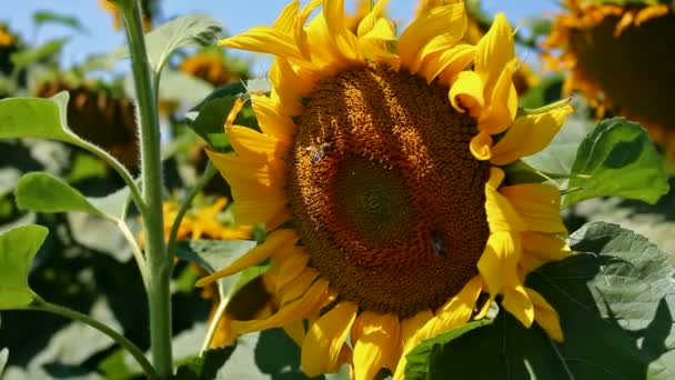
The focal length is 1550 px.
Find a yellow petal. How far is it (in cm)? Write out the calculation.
Pixel: (254, 255)
Opposite edges: (198, 286), (294, 232)
Span in the image = √((294 − 198)² + (286 − 232)²) = 110 px
Actual span ≈ 6.7 cm
Distance = focal length × actual span ÷ span in the image = 1550 × 6.7 ÷ 110 = 94.4 cm
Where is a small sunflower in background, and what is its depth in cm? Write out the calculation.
Pixel: (99, 117)
Opposite edges: (50, 79), (138, 149)
Span in the image = √((138 − 50)² + (149 − 79)²) = 112 px
Actual span ≈ 13.3 cm
Distance = focal length × actual span ÷ span in the image = 1550 × 13.3 ÷ 112 = 184.1 cm
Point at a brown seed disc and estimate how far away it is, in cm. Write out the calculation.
Pixel: (389, 189)
Opposite edges: (360, 67), (417, 309)
Span in the image = √((417 − 360)² + (309 − 67)²) = 249 px
Actual span ≈ 14.3 cm
Distance = focal length × actual span ÷ span in the image = 1550 × 14.3 ÷ 249 = 89.0 cm
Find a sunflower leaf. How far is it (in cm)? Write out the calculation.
Pixel: (67, 198)
Opposite edges: (17, 189), (126, 207)
Span in the image = √((126 − 17)² + (207 − 189)²) = 110 px
Actual span ≈ 7.2 cm
Distance = focal length × actual span ÷ span in the image = 1550 × 7.2 ÷ 110 = 101.5 cm
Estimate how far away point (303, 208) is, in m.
0.925
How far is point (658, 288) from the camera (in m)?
0.850
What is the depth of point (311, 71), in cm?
91.5
